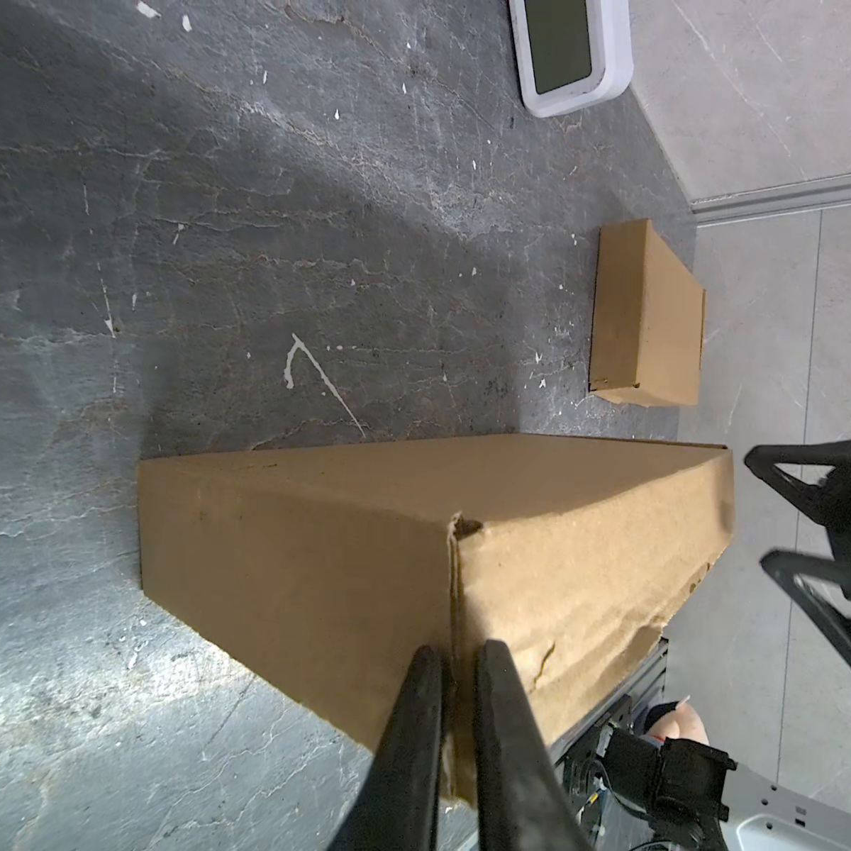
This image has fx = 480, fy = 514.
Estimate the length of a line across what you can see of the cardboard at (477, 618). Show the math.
Actual size ≈ 16.6 cm
Edges: (204, 636), (681, 605)
Apparent size = √((681 - 204)² + (636 - 605)²) = 478 px
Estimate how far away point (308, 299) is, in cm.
24.1
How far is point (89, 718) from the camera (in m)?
0.18
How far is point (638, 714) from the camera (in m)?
0.74
